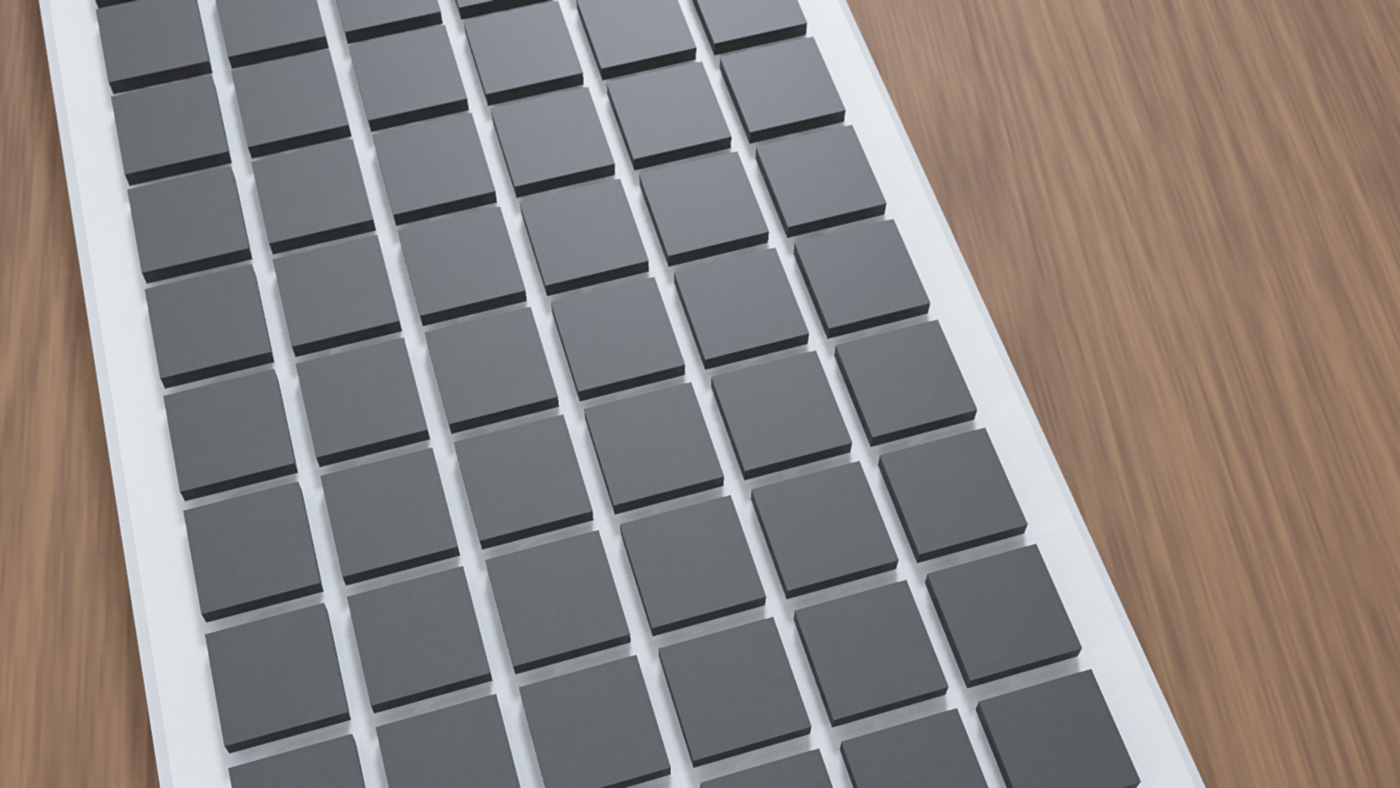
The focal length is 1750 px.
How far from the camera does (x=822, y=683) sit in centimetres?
23.0

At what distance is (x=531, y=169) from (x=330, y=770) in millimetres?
98

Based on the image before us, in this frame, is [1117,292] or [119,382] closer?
[119,382]

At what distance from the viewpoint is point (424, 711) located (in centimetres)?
23.0

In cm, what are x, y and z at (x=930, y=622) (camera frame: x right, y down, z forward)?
(3.1, 3.1, 23.8)

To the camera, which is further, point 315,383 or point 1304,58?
point 1304,58

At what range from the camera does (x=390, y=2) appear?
0.288 meters

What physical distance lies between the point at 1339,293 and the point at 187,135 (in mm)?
185

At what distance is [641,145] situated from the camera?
27.4 centimetres

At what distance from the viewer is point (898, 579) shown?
24.1 centimetres

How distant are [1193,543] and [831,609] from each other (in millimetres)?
61

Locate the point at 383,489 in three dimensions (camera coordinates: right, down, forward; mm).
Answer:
(-44, 13, 243)

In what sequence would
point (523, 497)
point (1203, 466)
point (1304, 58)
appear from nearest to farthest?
point (523, 497) < point (1203, 466) < point (1304, 58)

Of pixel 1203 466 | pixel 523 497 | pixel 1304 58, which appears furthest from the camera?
pixel 1304 58

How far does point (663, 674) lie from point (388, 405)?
0.056 meters

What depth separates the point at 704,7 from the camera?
28.8 centimetres

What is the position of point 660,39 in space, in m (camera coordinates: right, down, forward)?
(-0.006, -0.058, 0.285)

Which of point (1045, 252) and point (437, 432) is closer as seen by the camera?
point (437, 432)

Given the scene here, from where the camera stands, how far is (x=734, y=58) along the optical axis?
0.929ft

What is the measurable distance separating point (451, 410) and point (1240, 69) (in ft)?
0.503

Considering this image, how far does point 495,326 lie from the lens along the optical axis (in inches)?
10.11

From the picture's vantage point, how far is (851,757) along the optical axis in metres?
0.225

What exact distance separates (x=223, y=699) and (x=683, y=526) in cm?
6.5
